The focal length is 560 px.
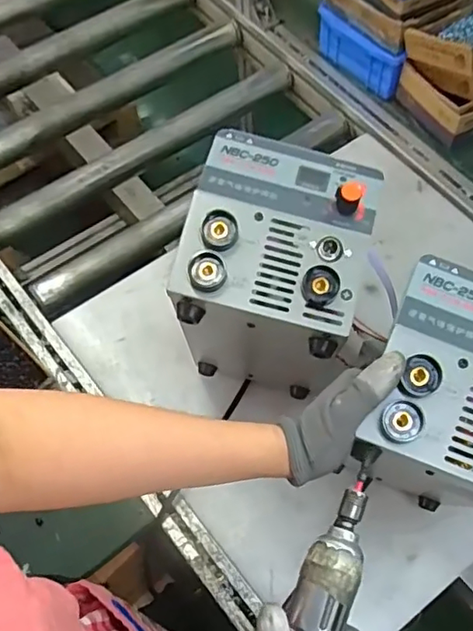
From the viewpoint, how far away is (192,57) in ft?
3.816

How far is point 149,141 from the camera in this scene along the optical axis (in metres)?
1.017

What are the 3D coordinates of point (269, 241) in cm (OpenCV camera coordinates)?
(2.9, -5.6, 49.6)

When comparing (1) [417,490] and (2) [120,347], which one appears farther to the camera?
(2) [120,347]

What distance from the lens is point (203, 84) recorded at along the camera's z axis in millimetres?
1203

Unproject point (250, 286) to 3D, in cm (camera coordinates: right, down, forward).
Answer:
(1.3, -1.9, 48.3)

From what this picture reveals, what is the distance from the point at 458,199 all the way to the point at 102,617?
786 millimetres

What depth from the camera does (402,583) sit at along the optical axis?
59.0 cm

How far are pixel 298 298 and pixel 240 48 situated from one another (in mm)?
855

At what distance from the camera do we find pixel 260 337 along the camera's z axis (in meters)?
0.689

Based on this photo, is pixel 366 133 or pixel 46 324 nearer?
pixel 46 324

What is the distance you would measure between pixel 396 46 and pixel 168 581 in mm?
1091

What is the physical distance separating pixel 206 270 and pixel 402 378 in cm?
18.2

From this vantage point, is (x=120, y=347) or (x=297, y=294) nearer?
(x=297, y=294)

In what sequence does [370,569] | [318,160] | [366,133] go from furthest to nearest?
[366,133], [370,569], [318,160]

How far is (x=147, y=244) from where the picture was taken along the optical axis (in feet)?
2.923

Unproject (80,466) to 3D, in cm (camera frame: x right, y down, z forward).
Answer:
(-10.4, 10.3, 37.1)

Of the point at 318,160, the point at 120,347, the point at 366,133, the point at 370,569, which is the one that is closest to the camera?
the point at 318,160

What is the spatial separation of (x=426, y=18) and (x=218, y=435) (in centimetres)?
81.0

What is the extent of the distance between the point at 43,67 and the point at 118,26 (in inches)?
6.97

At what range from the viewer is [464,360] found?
0.418m

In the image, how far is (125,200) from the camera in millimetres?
1247

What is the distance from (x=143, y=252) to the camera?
882 millimetres
